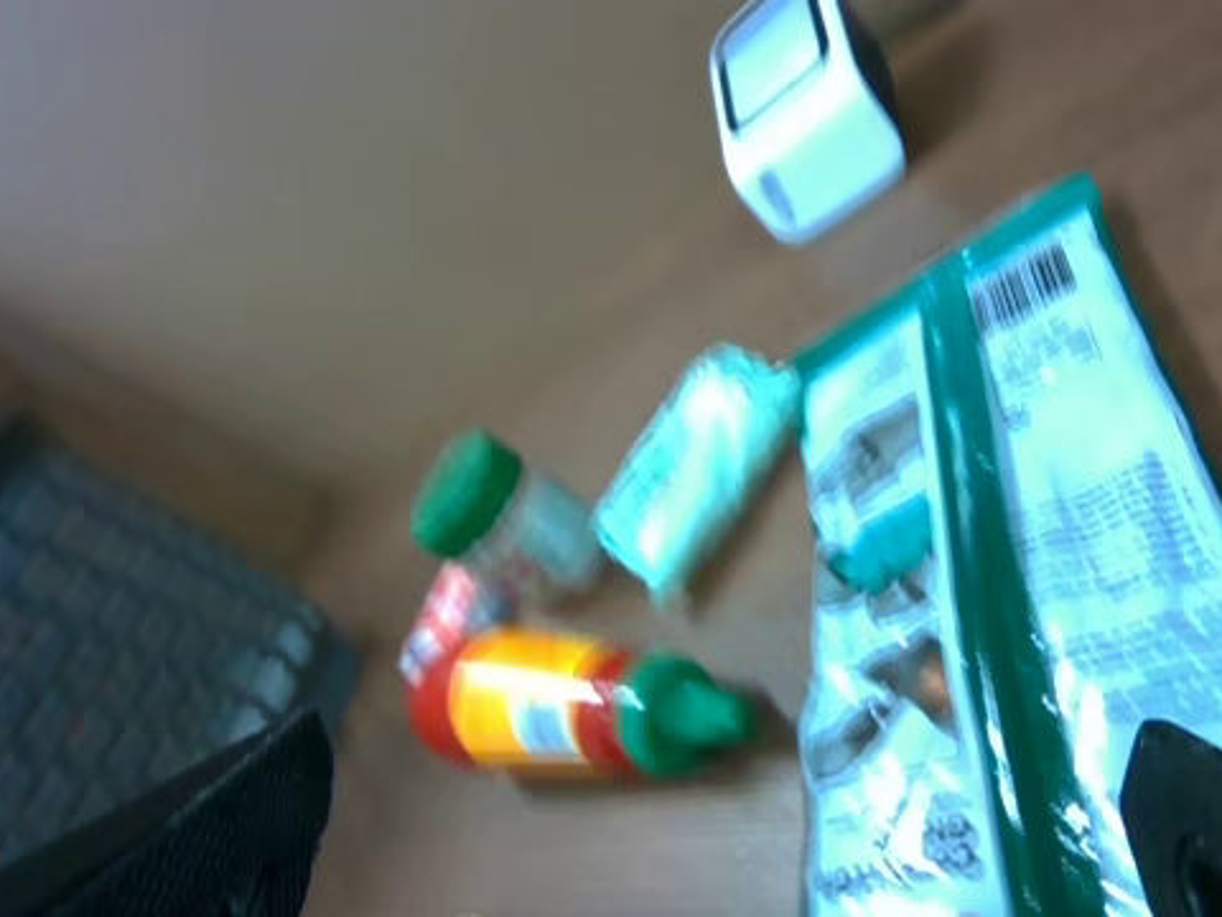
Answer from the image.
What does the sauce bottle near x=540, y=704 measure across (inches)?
about 1.9 inches
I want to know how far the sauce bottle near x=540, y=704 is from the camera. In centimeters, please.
about 30.6 centimeters
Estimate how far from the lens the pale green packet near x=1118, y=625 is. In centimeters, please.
about 19.2 centimeters
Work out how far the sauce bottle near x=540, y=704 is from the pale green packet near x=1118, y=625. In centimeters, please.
about 20.4 centimeters
